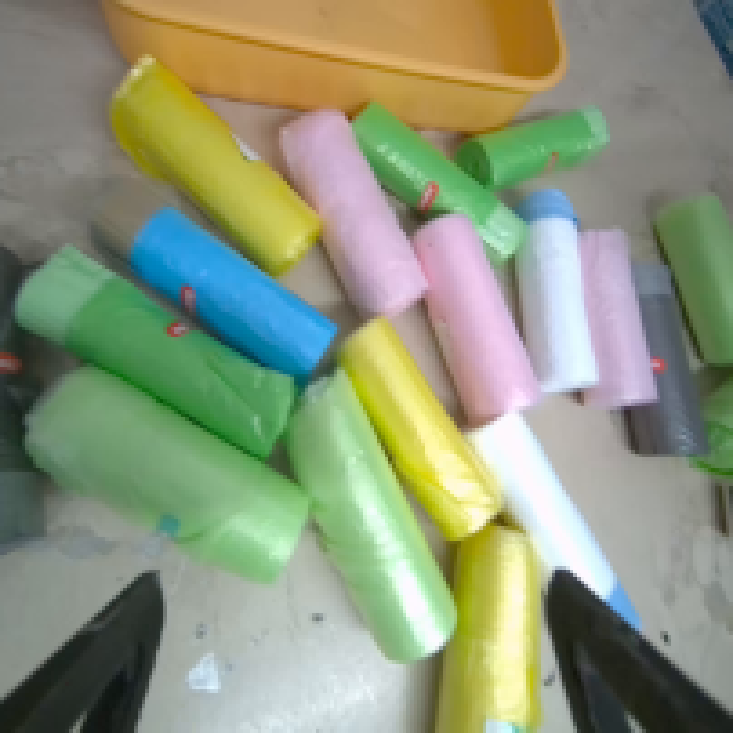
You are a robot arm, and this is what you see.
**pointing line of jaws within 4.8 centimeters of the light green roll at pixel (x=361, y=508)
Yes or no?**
No

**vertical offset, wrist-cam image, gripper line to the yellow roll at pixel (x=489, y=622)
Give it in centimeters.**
Down by 13.4 centimeters

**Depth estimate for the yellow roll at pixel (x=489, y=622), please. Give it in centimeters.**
22.3 centimeters

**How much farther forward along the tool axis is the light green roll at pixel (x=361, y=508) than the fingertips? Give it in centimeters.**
9.5 centimeters

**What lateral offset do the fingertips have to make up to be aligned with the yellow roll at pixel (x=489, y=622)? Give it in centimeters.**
Right by 7.2 centimeters

